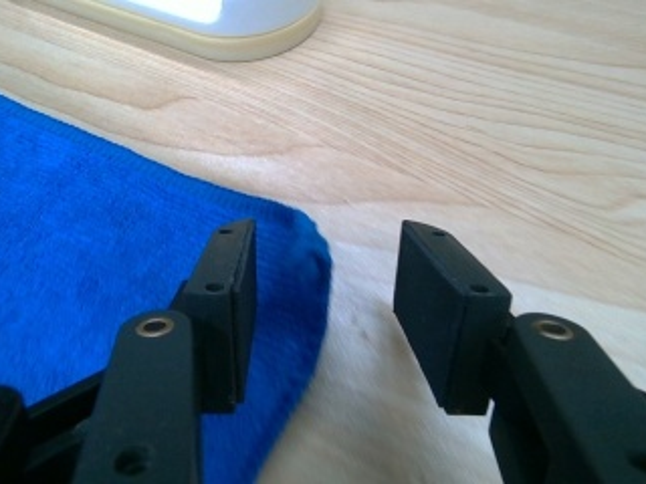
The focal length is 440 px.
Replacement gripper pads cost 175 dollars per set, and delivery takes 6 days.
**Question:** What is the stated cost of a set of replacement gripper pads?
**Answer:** A set of replacement gripper pads costs 175 dollars.

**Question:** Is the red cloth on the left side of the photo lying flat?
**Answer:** The cloth on the left side is blue, not red, and it lies mostly flat.

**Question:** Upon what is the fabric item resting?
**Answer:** On the wooden-looking tabletop

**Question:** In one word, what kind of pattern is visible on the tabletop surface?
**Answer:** Woodgrain

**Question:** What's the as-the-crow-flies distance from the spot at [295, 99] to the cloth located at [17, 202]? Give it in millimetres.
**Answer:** 100 mm

